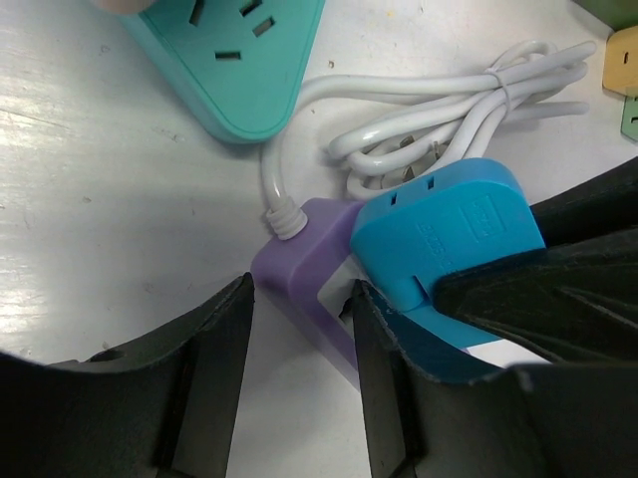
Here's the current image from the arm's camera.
Input: Along the camera's optical axis, how much farther is point (550, 149) than point (261, 250) (meters)?
Output: 0.112 m
Input: From the viewpoint of this shot, is point (275, 180) under 0.08 m away? Reply YES or NO.
Output: NO
Input: Can you tell if point (209, 317) is closer to the camera than point (268, 396)? Reply YES or NO.
Output: YES
Input: Could you tell me how far apart point (211, 397) and point (550, 149) really are (meters)?
Output: 0.279 m
Input: Straight-line distance, point (261, 250) to point (209, 317) (meters)?
Output: 0.062 m
Input: Camera distance of point (451, 349) (meters)?
Output: 0.083 m
